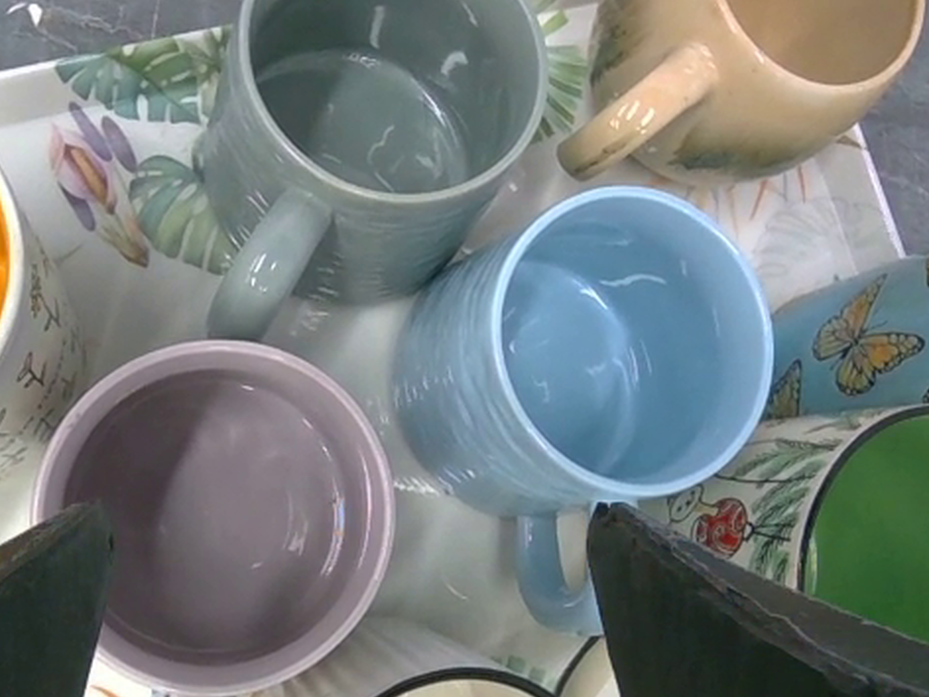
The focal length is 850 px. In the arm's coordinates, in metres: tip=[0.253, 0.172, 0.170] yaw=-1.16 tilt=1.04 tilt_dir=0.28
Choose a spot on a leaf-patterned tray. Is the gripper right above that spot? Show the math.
Leaf-patterned tray: pixel (91, 121)
Going straight down, the gripper lands at: (258, 530)
Offset right in the picture: about -0.063 m
Offset up in the picture: about 0.146 m
Picture right, in the arm's axes = (cos(yaw), sin(yaw)) = (cos(-1.16), sin(-1.16)) = (0.399, -0.917)
Picture up, in the arm's axes = (-sin(yaw), cos(yaw)) = (0.917, 0.399)
Move = offset right * picture right + offset up * picture up = -0.063 * (0.399, -0.917) + 0.146 * (0.917, 0.399) = (0.109, 0.116) m
New position = tip + move = (0.253, 0.172) + (0.109, 0.116) = (0.362, 0.288) m
Distance to move = sqrt(0.109^2 + 0.116^2) = 0.159 m
Lined up (within 0.02 m)? 0.159 >= 0.02, so no
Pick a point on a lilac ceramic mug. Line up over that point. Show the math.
Lilac ceramic mug: pixel (217, 442)
Going straight down, the gripper lands at: (258, 530)
Offset right in the picture: about -0.015 m
Offset up in the picture: about 0.030 m
Picture right, in the arm's axes = (cos(yaw), sin(yaw)) = (cos(-1.16), sin(-1.16)) = (0.399, -0.917)
Picture up, in the arm's axes = (-sin(yaw), cos(yaw)) = (0.917, 0.399)
Move = offset right * picture right + offset up * picture up = -0.015 * (0.399, -0.917) + 0.030 * (0.917, 0.399) = (0.022, 0.026) m
New position = tip + move = (0.253, 0.172) + (0.022, 0.026) = (0.275, 0.198) m
Distance to move = sqrt(0.022^2 + 0.026^2) = 0.034 m
Lined up to begin with (within 0.02 m)? 0.034 >= 0.02, so no
